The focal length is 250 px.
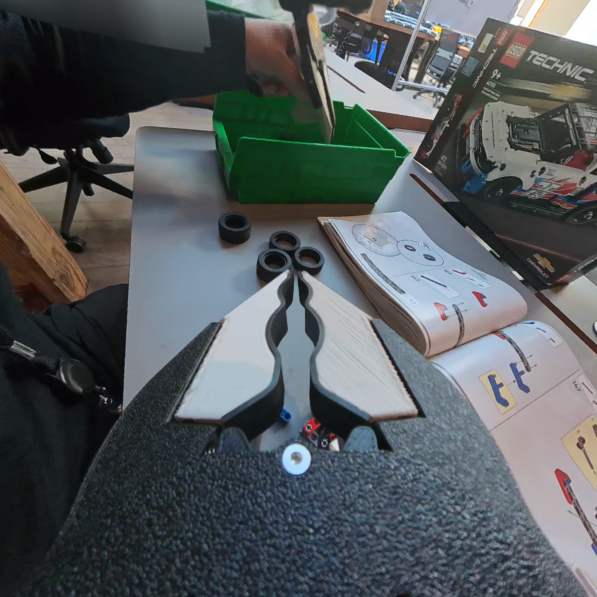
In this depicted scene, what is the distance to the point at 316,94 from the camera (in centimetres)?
36.7

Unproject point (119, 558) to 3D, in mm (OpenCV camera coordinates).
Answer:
(-28, 41, 39)

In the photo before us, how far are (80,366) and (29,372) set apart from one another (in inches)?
1.74

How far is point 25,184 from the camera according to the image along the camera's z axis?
1090mm

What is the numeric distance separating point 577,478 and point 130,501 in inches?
14.99

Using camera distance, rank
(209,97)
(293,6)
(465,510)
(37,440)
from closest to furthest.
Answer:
1. (465,510)
2. (37,440)
3. (293,6)
4. (209,97)

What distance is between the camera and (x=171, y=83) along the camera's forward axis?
329mm

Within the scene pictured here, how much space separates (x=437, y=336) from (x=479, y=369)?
0.05 metres

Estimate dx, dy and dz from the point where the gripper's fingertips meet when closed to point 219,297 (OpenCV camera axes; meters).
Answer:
(-0.090, 0.013, 0.137)

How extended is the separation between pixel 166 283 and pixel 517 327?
431 mm

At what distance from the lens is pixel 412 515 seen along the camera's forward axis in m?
0.04

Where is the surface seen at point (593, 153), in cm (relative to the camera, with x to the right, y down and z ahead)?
(43.7, -21.4, 37.1)

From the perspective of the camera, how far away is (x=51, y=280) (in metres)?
0.78

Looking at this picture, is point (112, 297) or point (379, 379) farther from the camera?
point (112, 297)

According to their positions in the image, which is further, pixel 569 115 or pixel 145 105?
pixel 569 115

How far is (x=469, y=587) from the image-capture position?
0.04 metres

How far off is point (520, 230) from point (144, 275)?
62.5 centimetres

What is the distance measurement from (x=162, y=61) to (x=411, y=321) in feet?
1.42

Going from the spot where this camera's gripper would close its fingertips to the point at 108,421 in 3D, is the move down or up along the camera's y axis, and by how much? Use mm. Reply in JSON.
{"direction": "down", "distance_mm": 145}

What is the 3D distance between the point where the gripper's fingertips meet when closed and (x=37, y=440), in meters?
0.24

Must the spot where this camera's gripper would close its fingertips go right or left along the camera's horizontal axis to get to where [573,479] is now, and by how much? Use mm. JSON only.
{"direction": "right", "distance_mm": 262}

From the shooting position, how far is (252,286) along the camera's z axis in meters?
0.31

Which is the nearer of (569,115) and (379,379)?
(379,379)

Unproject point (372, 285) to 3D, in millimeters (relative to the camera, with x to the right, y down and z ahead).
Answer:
(94, -17, 319)

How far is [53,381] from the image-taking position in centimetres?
22.5

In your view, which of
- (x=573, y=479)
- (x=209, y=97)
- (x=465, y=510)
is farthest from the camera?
(x=209, y=97)

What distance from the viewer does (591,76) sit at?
1.196 ft
